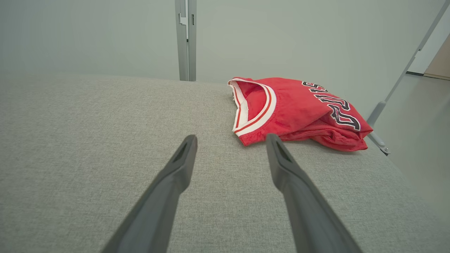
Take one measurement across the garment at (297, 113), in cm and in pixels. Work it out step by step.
Actual size ~ 20.2 cm
Endpoints: (236, 110), (361, 117)
Size in pixels = sqrt((361 - 236)**2 + (117 - 110)**2) = 125 px
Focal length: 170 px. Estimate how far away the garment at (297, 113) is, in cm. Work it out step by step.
Depth = focal length * actual size / size in pixels = 170 * 20.2 / 125 = 27.5 cm
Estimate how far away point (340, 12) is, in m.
0.659
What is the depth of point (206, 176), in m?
0.217
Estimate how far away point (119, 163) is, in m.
0.217
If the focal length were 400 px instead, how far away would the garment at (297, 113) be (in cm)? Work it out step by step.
Depth = focal length * actual size / size in pixels = 400 * 20.2 / 125 = 64.6 cm
